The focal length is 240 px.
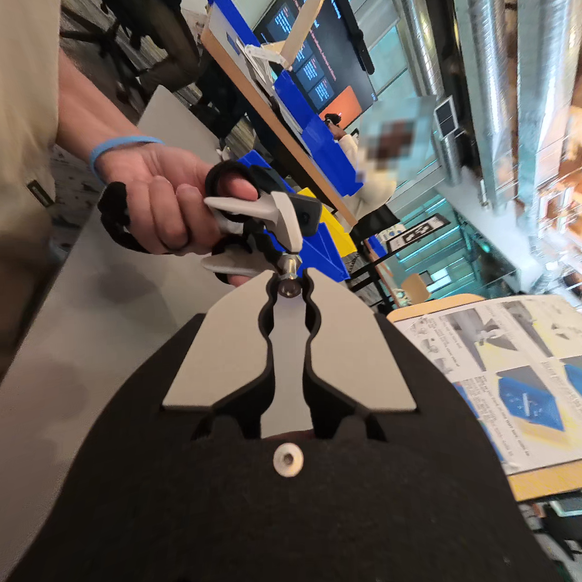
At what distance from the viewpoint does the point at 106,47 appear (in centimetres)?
166.9

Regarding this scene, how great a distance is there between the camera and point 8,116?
0.567ft

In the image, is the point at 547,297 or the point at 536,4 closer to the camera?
the point at 547,297

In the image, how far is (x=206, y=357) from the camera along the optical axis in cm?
7.6

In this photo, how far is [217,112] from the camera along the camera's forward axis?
1.55 meters

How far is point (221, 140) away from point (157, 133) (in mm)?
230

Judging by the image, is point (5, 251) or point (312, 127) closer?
point (5, 251)

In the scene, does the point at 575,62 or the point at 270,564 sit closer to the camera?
the point at 270,564

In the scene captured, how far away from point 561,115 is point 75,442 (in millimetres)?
4424

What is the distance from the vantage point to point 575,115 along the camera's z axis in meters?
2.76

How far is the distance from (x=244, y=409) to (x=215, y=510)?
26mm

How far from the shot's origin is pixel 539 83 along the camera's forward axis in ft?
7.87

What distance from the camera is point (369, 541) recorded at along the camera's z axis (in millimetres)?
40

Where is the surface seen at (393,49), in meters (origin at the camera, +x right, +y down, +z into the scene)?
(1.735, -4.065, 4.117)

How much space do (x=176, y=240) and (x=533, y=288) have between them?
644.7 cm

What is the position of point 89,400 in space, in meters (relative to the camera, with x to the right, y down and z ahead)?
(-0.146, 0.080, 0.177)

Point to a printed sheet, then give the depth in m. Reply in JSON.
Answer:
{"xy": [488, 378], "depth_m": 0.446}

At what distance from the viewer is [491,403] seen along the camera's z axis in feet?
1.39

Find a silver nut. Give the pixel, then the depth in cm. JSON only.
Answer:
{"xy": [286, 272], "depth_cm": 13.9}
